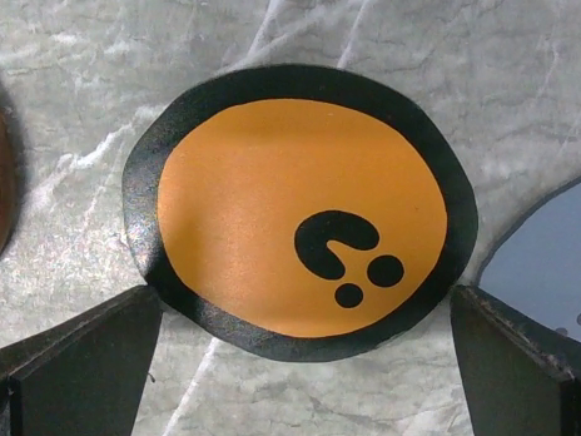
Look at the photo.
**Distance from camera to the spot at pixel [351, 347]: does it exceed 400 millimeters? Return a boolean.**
false

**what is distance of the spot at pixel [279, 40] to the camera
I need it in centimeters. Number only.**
13.0

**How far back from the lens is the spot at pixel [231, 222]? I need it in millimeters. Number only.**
144

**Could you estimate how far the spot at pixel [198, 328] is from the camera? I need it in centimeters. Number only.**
15.8

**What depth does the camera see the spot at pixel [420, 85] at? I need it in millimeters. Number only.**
131

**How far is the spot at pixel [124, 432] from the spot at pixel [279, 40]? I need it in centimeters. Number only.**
9.8

